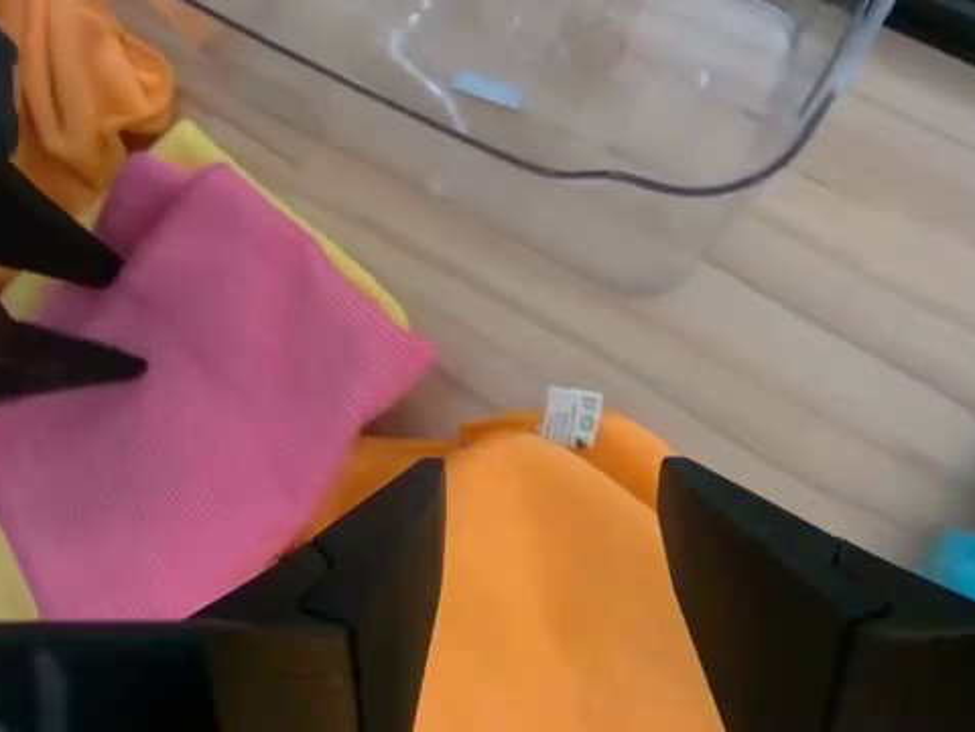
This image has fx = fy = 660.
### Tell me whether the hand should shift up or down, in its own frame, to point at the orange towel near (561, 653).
Go down.

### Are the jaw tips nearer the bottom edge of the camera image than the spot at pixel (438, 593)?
No.

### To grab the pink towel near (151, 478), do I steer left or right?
The pink towel near (151, 478)? left.

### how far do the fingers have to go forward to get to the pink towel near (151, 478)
Close to 10.7 centimeters.

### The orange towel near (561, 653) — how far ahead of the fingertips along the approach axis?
Approx. 6.5 centimeters.

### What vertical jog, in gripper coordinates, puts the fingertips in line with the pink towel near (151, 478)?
Move 6.1 centimeters down.

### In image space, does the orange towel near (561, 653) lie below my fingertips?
Yes.

